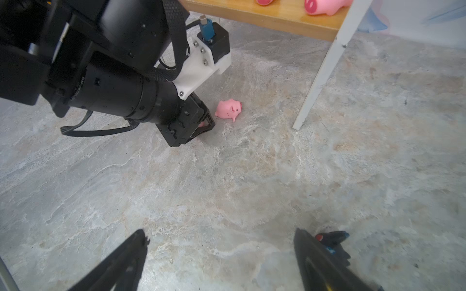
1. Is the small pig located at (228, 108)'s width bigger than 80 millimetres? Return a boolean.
False
